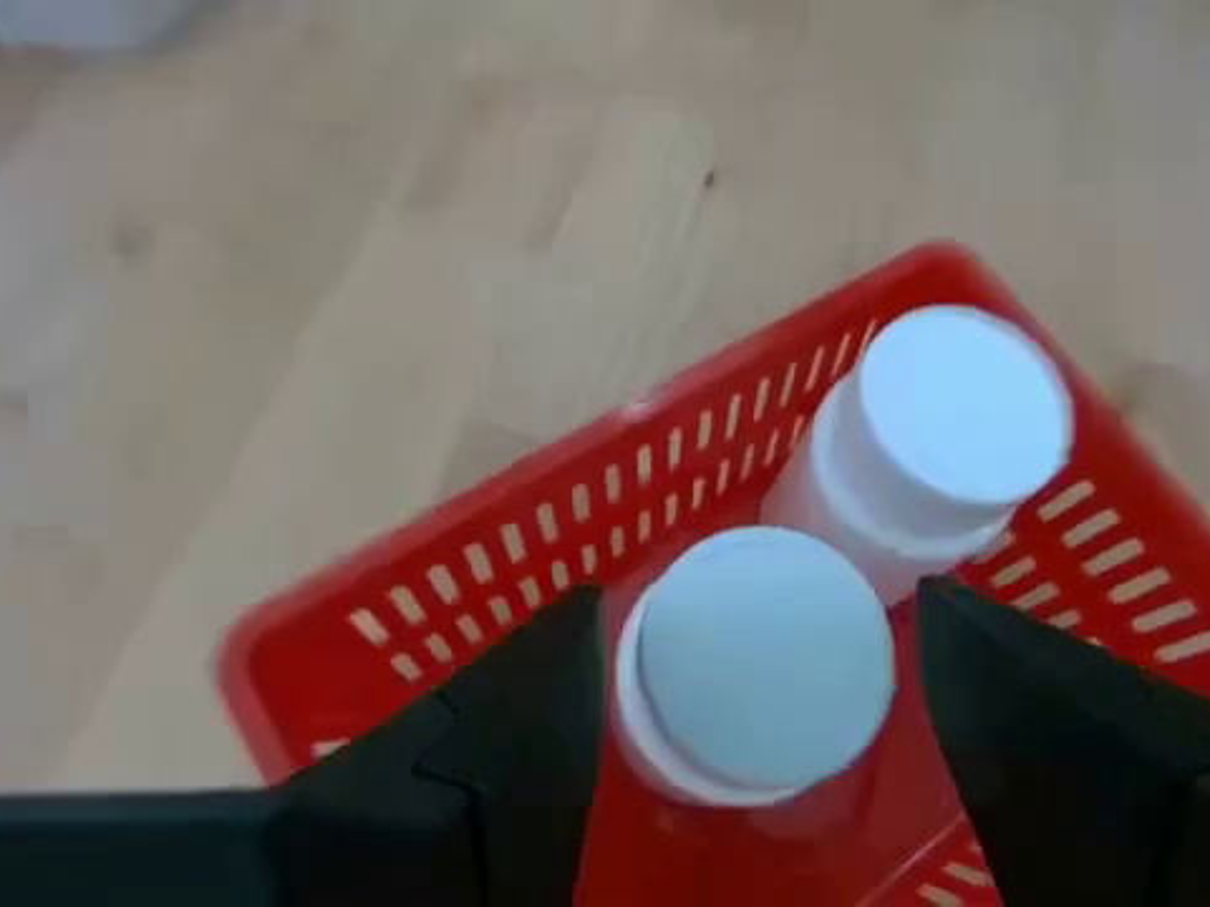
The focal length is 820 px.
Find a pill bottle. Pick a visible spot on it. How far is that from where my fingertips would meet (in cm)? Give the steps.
Where the fingertips would meet: pixel (756, 604), depth ≈ 11.0 cm
Pill bottle: pixel (754, 661), depth ≈ 11.0 cm
Forward = object depth - fingertip depth = 11.0 - 11.0 = 0.0 cm
Right of the fingertips ≈ 0.0 cm
Down from the fingertips ≈ 0.8 cm
Straight-line distance = sqrt(forward^2 + right^2 + down^2) = sqrt(0.0^2 + 0.0^2 + 0.8^2) = 0.8 cm
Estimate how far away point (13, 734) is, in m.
0.161
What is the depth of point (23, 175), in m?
0.210
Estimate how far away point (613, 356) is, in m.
0.209
